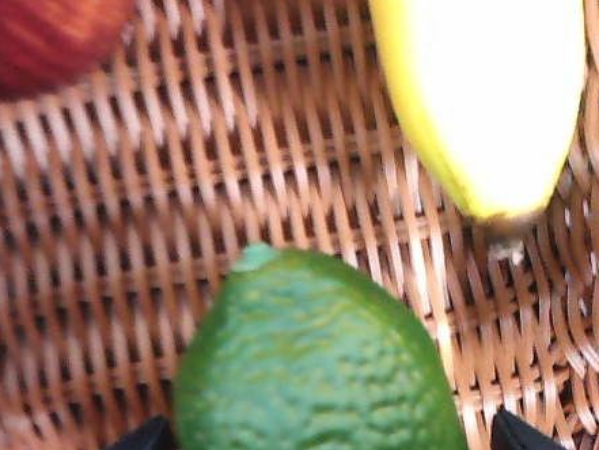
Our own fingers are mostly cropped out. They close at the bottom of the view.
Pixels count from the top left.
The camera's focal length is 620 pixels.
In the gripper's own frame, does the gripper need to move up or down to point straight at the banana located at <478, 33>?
Up.
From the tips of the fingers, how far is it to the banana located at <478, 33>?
79 millimetres.
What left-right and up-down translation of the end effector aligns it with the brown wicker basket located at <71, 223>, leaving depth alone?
Left by 63 millimetres, up by 32 millimetres.
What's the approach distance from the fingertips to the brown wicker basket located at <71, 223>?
38 millimetres.
